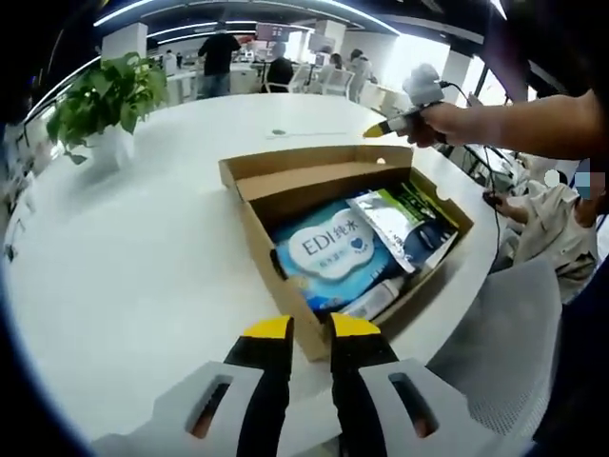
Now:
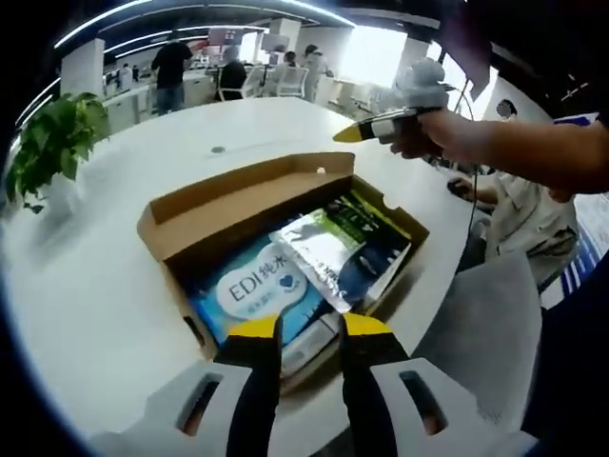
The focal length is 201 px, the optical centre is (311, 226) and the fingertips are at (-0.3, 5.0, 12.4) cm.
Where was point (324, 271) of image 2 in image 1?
[393, 237]
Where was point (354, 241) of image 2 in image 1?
[415, 218]
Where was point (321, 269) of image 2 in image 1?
[390, 235]
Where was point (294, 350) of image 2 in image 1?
[360, 307]
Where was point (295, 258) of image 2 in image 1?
[368, 222]
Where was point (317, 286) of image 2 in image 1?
[388, 246]
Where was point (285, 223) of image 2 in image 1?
[357, 194]
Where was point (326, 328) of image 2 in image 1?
[387, 292]
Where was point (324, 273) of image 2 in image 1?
[392, 238]
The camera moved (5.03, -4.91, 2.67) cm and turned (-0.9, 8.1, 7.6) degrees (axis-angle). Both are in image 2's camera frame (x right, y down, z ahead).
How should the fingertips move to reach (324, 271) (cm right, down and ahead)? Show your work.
Match in image 1: (393, 237)
Lens distortion: small
With the camera's turn undone = (393, 237) rotated by (0.9, -8.1, -7.6) degrees = (362, 225)
Shift in y = 225 - 271 = -46 px
Pixels from centre = 225 - 226 = -1 px
Depth = (focal length × move down - pixels from centre × move ahead) / shift = (201 × (-4.91) - (-1) × 2.67) / (-46) = (-986.91 - (-2.67)) / (-46) = -984.24 / (-46) = 21.4 cm
Right of the camera = (x - centre x) × depth / focal length = (324 - 311) × 21.4 / 201 = 1.4 cm
Down from the camera = (y - centre y) × depth / focal length = (271 - 226) × 21.4 / 201 = 4.8 cm
Offset = (right, down, depth) - fingertips = (1.4, 4.8, 21.4) - (-0.3, 5.0, 12.4) = (1.7, -0.2, 9.0) cm
If I closed now, would that point be between the fingertips? no
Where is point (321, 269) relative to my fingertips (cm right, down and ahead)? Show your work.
Match in image 1: (390, 235)
Lens distortion: small
With the camera's turn undone = (390, 235) rotated by (0.9, -8.1, -7.6) degrees = (359, 223)
Shift in y = 223 - 269 = -46 px
Pixels from centre = 223 - 226 = -3 px
Depth = (focal length × move down - pixels from centre × move ahead) / shift = (201 × (-4.91) - (-3) × 2.67) / (-46) = (-986.91 - (-8.01)) / (-46) = -978.9 / (-46) = 21.3 cm
Right of the camera = (x - centre x) × depth / focal length = (321 - 311) × 21.3 / 201 = 1.1 cm
Down from the camera = (y - centre y) × depth / focal length = (269 - 226) × 21.3 / 201 = 4.6 cm
Offset = (right, down, depth) - fingertips = (1.1, 4.6, 21.3) - (-0.3, 5.0, 12.4) = (1.4, -0.4, 8.9) cm
If I closed now, would that point be between the fingertips? no
